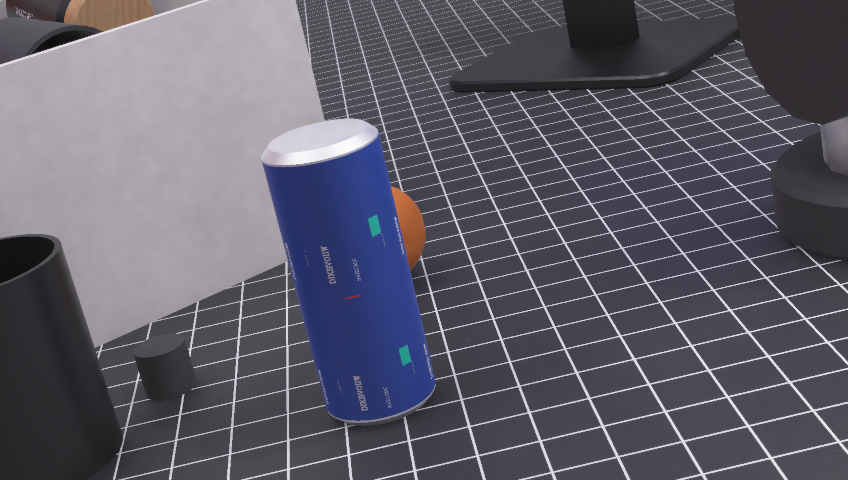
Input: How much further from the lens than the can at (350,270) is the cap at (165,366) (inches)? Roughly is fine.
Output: 4 in
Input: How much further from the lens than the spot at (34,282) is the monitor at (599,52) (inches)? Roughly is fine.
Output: 22 in
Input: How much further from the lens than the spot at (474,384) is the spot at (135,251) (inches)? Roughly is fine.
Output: 6 in
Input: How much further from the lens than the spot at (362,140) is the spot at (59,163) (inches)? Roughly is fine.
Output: 7 in
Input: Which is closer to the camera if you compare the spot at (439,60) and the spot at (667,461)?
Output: the spot at (667,461)
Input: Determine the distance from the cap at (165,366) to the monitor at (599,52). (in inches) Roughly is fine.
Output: 23 in
